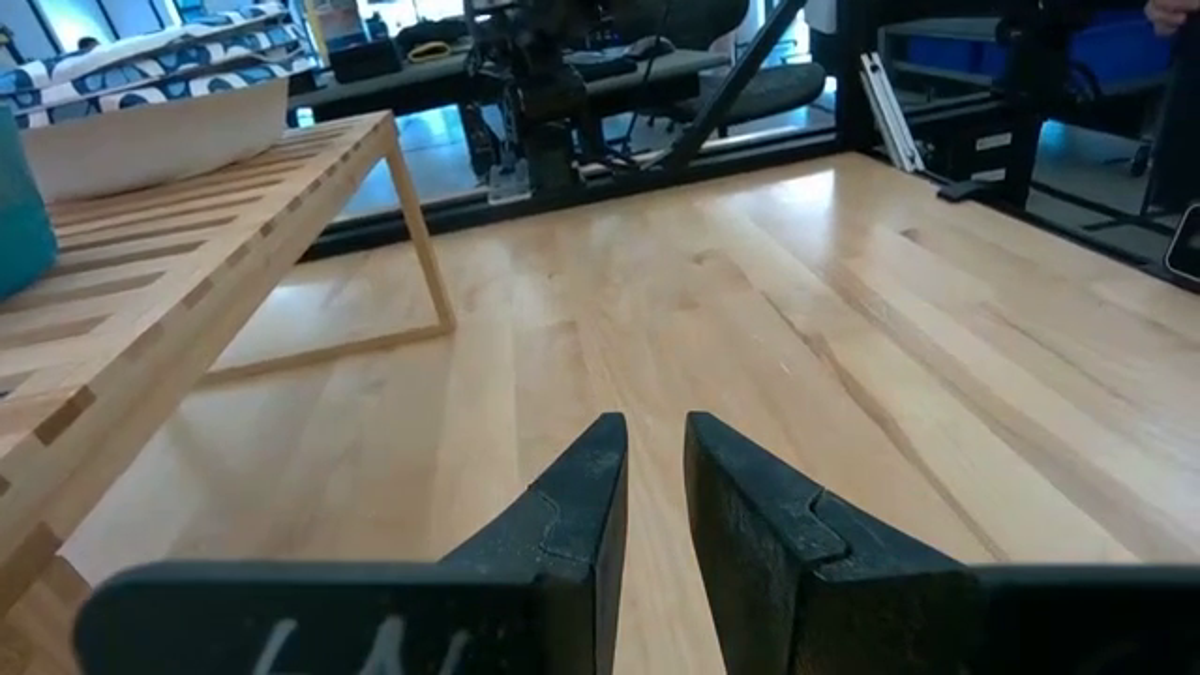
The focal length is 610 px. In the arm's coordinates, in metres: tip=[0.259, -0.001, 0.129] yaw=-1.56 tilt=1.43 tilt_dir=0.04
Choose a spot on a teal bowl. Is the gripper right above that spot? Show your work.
Teal bowl: pixel (27, 233)
Where the gripper would land: below the image
Error right in the image ≈ -0.174 m
Error up in the image ≈ 0.081 m
Image right, in the arm's axes = (cos(yaw), sin(yaw)) = (cos(-1.56), sin(-1.56)) = (0.011, -1.000)
Image up, in the arm's axes = (-sin(yaw), cos(yaw)) = (1.000, 0.011)
Move = error right · image right + error up · image up = -0.174 · (0.011, -1.000) + 0.081 · (1.000, 0.011) = (0.079, 0.175) m
New position = tip + move = (0.259, -0.001) + (0.079, 0.175) = (0.338, 0.174) m
Length of the move = √(0.079² + 0.175²) = 0.192 m
Lined up (within 0.02 m)? 0.192 ≥ 0.02, so no
